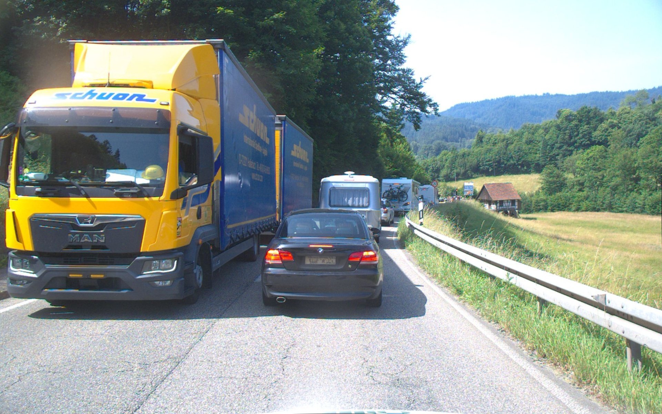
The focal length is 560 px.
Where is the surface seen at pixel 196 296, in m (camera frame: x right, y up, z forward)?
(-2.12, -1.34, 8.46)

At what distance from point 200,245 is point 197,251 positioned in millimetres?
105

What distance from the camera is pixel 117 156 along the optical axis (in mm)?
8953

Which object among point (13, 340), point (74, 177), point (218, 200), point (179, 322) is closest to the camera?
point (13, 340)

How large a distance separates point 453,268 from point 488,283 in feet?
7.45

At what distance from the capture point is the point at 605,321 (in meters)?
4.91

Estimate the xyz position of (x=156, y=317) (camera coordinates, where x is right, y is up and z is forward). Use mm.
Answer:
(-2361, -1418, 7291)

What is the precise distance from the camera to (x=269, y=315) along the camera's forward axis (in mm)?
7484

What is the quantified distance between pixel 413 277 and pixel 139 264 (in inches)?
212

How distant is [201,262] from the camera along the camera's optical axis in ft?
26.5

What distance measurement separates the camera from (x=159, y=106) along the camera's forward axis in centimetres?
777

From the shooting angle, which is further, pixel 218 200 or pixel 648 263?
pixel 648 263

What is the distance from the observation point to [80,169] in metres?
8.93

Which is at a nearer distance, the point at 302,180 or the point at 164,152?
the point at 164,152

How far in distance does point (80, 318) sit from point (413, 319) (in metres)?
4.33

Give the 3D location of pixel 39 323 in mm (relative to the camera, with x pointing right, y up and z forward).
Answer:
(-3712, -1423, 6970)

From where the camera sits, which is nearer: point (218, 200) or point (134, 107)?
point (134, 107)

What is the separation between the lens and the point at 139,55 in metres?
9.19

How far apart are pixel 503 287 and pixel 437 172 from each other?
4276 centimetres

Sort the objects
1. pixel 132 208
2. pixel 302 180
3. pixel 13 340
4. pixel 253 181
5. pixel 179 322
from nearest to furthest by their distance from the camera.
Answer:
pixel 13 340 → pixel 179 322 → pixel 132 208 → pixel 253 181 → pixel 302 180

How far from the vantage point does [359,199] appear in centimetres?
1734

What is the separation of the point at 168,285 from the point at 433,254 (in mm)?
6833

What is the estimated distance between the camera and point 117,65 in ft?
29.4
